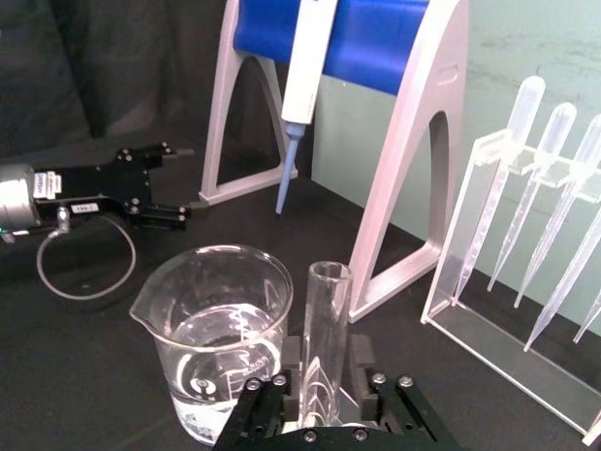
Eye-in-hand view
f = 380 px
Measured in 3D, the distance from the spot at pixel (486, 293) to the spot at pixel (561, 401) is 129 millimeters.
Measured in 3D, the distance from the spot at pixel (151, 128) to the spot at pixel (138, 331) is 537 millimeters.
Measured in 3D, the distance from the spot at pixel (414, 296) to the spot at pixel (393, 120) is 203 millimeters.
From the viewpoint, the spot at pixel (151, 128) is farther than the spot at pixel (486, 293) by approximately 361 millimeters.
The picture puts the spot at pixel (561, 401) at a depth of 312 millimeters.
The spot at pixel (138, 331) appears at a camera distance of 363 millimeters.
